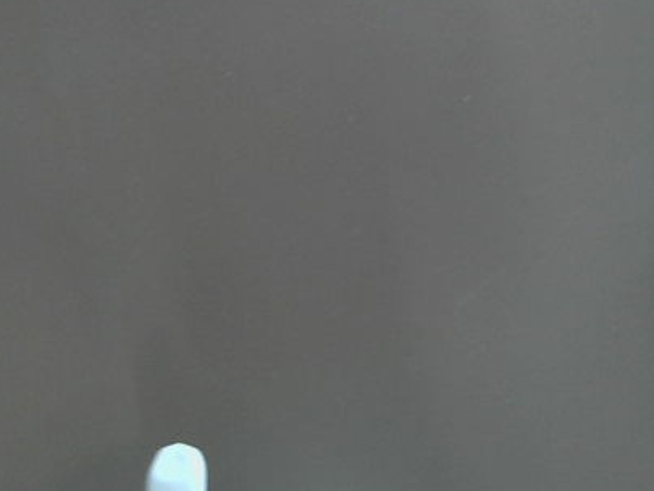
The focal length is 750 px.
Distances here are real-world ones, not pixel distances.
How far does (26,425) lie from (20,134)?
12.0 cm

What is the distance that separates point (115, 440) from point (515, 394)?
0.15m

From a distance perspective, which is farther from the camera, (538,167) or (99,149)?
(99,149)

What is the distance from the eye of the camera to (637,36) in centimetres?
27.3

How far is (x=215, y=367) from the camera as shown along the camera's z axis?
29.1 cm

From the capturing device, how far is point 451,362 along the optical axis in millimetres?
278

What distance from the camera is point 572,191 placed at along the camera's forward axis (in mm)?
274

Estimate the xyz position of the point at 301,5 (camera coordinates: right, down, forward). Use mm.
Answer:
(-10, -94, 291)

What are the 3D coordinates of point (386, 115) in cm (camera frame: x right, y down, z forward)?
(2.3, -5.0, 28.5)

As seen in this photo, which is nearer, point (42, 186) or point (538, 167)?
point (538, 167)

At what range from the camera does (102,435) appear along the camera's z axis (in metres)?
0.30

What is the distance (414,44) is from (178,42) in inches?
3.71

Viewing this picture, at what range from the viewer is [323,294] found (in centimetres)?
28.6

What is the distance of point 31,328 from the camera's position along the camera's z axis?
0.30 metres

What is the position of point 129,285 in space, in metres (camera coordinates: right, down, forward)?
(-0.079, 0.016, 0.297)

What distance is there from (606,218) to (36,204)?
223 mm

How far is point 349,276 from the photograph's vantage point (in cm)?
28.5

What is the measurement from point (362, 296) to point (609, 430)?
9.9 centimetres

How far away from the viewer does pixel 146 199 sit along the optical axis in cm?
29.7

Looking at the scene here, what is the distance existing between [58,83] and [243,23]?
0.08 meters
